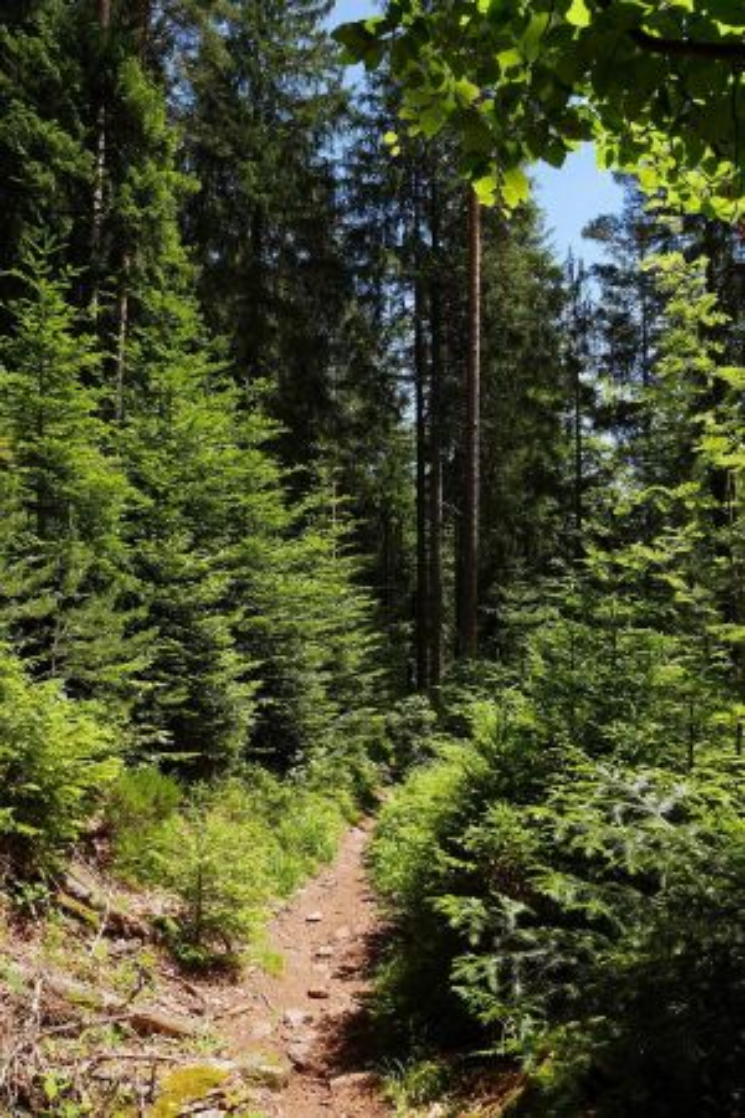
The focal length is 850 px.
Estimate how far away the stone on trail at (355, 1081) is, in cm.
528.1
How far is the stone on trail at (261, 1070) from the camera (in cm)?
515.2
